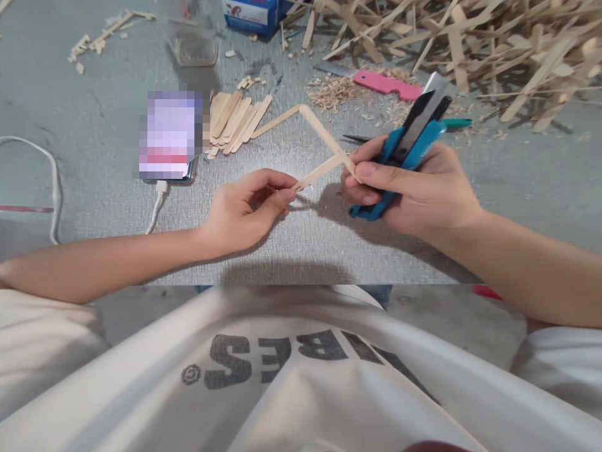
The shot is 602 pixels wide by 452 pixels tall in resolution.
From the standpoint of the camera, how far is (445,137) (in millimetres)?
318

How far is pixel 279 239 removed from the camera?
27.0cm

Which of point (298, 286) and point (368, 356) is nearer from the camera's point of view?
point (368, 356)

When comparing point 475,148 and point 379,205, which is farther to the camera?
point 475,148

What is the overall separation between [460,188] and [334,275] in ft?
0.573

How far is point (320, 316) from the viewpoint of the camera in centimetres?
26.8

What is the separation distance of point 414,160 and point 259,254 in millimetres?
199

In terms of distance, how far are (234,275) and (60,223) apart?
0.273 metres

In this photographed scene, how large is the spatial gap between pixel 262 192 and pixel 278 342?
219mm

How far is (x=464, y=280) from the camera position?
316 millimetres

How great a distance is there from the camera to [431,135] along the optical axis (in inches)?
6.44

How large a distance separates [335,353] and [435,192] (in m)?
0.193

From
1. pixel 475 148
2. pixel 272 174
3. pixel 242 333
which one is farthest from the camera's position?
pixel 475 148

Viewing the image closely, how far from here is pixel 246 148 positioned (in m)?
0.266

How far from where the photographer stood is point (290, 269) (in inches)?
10.73

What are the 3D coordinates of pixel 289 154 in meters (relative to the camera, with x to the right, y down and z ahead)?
(-0.018, -0.128, 0.277)

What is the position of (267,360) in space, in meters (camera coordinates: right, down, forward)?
(-0.033, 0.170, 0.190)

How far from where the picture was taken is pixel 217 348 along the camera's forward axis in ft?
0.610

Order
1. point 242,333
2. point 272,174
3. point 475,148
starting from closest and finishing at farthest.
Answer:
point 272,174
point 242,333
point 475,148

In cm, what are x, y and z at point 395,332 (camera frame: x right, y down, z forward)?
(9.5, 14.9, 24.5)

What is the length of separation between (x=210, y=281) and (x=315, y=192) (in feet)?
0.700

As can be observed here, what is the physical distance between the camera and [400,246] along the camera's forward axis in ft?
0.991

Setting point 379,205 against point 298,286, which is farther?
point 298,286
